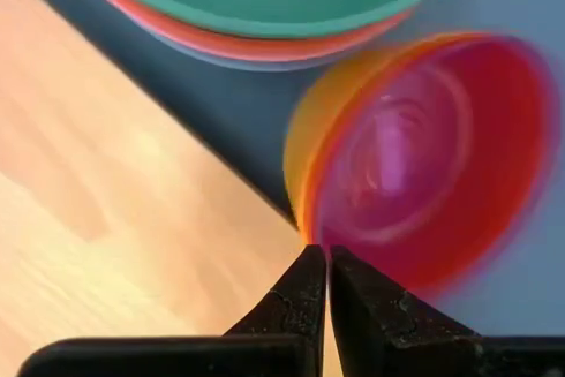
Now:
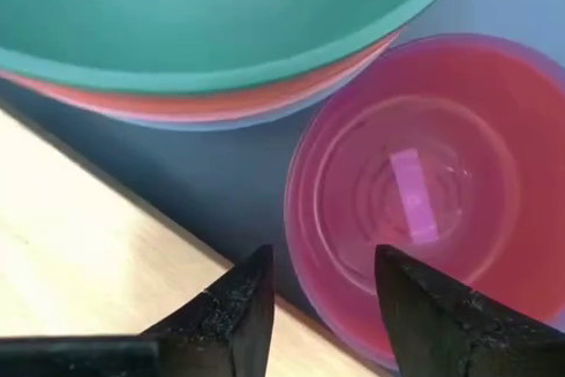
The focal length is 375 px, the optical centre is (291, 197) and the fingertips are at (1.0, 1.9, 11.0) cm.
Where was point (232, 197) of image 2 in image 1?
[247, 131]
